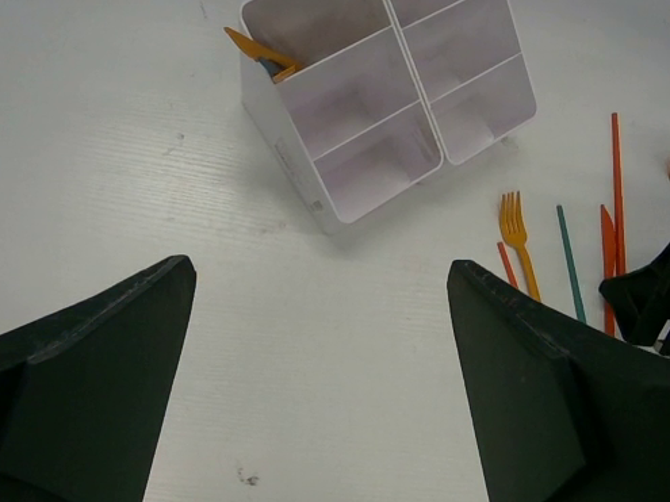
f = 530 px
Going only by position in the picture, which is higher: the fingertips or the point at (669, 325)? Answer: the fingertips
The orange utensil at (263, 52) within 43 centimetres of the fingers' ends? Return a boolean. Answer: true
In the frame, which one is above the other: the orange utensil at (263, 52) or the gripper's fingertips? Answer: the orange utensil at (263, 52)
